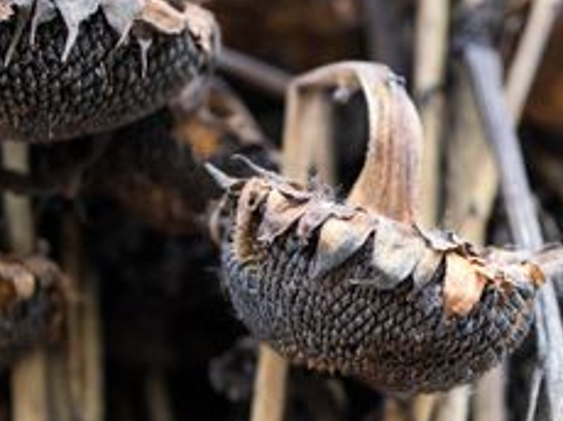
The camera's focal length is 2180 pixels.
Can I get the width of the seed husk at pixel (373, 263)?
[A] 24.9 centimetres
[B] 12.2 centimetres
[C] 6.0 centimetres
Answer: [B] 12.2 centimetres
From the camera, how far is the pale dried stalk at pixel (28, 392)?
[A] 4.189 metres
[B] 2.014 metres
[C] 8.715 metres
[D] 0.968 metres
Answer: [D] 0.968 metres
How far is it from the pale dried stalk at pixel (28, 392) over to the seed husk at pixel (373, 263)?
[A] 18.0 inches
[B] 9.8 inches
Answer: [B] 9.8 inches
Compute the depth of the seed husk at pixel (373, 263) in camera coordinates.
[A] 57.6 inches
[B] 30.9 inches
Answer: [B] 30.9 inches
